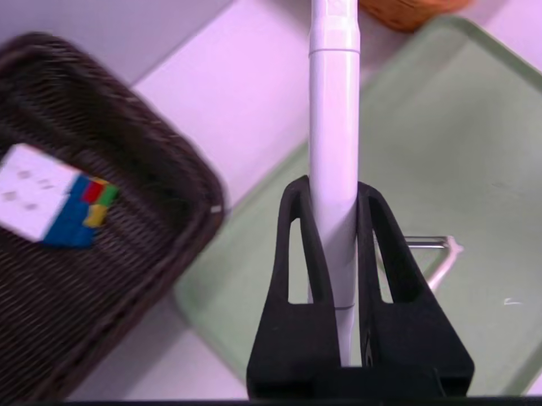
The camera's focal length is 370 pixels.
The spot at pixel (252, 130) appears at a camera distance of thirty-six centimetres.
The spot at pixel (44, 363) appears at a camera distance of thirty-one centimetres.
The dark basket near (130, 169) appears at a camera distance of thirty-four centimetres.
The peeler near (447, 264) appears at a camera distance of twenty-nine centimetres.
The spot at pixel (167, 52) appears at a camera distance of thirty-eight centimetres.
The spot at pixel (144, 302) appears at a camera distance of twenty-two centimetres.
